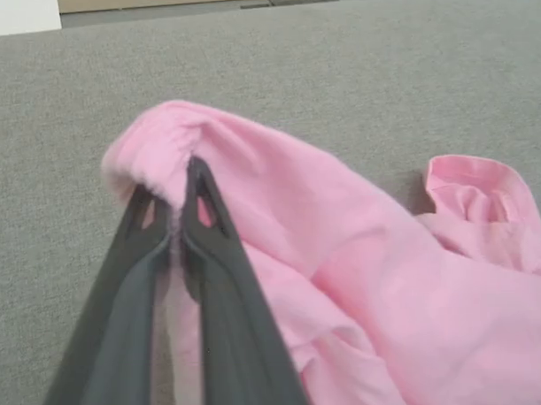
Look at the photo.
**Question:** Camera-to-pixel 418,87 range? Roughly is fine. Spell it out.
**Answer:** thirty-seven centimetres

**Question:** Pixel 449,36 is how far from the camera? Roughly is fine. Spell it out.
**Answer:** forty-two centimetres

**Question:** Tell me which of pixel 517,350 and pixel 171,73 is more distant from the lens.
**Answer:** pixel 171,73

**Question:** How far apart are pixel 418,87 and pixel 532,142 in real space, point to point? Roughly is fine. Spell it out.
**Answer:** nine centimetres

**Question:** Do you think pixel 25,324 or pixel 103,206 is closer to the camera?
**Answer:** pixel 25,324

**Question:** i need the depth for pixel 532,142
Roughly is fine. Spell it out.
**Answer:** thirty-eight centimetres

